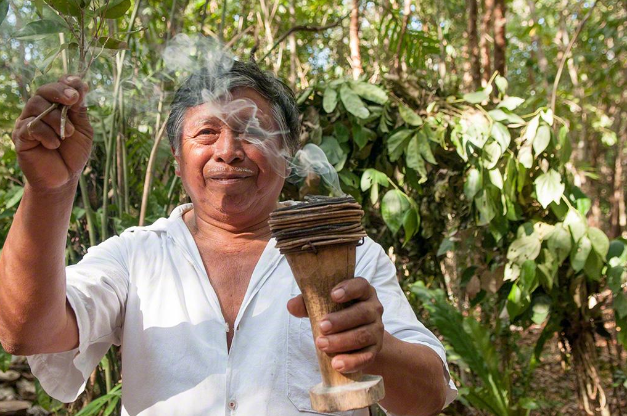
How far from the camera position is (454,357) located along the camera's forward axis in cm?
397

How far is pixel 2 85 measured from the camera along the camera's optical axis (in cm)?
143

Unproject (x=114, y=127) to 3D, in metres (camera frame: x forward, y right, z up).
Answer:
(2.52, -0.81, 0.33)

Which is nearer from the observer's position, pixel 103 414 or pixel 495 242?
pixel 103 414

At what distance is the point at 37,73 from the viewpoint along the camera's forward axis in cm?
122

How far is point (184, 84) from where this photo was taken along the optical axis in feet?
5.45

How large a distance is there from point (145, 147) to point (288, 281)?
1579 mm

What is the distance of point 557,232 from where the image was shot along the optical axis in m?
2.97

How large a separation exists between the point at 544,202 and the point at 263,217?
173cm

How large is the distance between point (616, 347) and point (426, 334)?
3.27 metres

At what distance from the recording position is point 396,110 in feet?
10.3

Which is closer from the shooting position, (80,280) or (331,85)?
(80,280)

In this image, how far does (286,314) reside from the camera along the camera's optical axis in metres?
1.44

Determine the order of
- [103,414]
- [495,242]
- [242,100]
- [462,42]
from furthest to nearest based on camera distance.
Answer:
[462,42]
[495,242]
[103,414]
[242,100]

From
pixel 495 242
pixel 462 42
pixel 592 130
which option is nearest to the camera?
pixel 495 242

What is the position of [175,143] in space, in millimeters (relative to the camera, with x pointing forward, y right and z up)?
(1633, -363, 170)

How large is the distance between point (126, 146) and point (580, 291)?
2375 mm

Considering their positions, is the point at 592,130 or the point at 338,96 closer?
the point at 338,96

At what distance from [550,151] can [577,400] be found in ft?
5.23

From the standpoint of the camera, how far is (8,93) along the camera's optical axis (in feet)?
5.29

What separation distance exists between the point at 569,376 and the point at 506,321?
1.86 metres

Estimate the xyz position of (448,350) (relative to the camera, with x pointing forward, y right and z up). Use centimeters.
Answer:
(408, 87, -92)

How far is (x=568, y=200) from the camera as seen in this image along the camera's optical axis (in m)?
3.08
